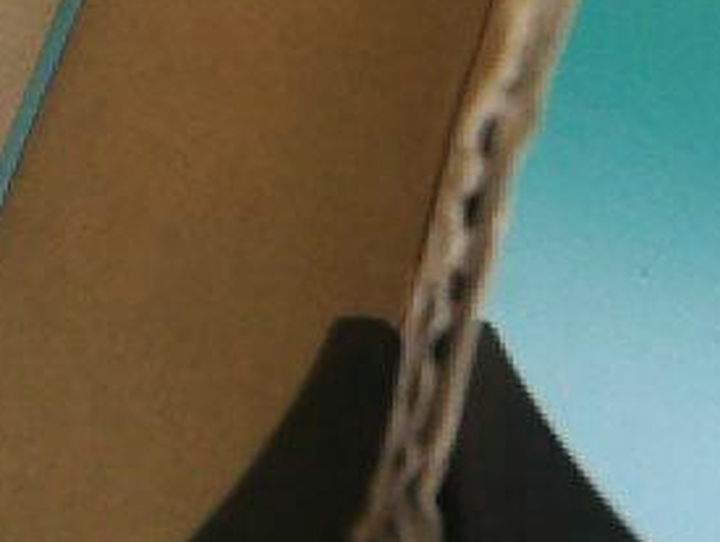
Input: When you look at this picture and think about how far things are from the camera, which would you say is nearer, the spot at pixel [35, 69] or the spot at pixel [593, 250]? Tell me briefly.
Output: Going with the spot at pixel [35, 69].
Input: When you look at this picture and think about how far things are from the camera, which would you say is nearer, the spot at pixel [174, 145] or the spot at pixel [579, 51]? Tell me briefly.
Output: Going with the spot at pixel [174, 145].
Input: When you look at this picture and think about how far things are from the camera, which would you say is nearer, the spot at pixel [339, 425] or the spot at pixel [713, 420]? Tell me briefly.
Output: Going with the spot at pixel [339, 425].
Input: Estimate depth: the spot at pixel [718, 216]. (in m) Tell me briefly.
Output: Maybe 0.34m.
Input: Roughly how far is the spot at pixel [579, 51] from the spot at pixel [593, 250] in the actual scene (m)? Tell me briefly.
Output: About 0.05m, straight-line.
